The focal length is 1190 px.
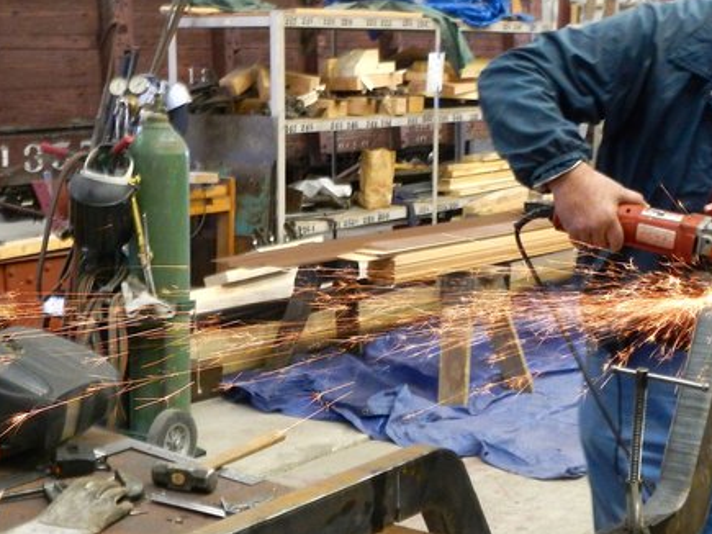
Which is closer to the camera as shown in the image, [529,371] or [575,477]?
[575,477]

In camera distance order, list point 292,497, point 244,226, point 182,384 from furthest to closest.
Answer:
point 244,226, point 182,384, point 292,497

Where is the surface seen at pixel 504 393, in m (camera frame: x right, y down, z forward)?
(0.74, 0.63, 5.93)

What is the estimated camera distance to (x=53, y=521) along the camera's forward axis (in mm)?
2234

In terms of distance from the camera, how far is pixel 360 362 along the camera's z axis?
630 centimetres

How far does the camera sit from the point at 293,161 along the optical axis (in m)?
8.63

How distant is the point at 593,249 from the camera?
8.35ft

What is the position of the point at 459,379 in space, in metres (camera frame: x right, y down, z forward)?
(0.50, 0.55, 5.78)

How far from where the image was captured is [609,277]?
8.49 ft

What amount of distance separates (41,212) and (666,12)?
5.60 metres

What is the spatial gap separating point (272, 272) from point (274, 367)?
22.1 inches

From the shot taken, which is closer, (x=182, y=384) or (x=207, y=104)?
(x=182, y=384)

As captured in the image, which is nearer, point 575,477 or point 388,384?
point 575,477

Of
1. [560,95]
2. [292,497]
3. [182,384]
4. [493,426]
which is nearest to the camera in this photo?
[292,497]

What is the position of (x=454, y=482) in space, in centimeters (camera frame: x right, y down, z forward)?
(17, 38, 212)

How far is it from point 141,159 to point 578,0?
15.0 m

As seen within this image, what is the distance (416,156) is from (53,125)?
3.04 metres

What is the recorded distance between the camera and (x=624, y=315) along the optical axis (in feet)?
7.83

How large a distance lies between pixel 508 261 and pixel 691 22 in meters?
4.28

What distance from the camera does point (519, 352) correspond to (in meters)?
6.08

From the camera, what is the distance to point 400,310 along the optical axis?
21.1 ft

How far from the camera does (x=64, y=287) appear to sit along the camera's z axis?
4311 mm

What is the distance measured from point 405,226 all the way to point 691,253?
6.52m
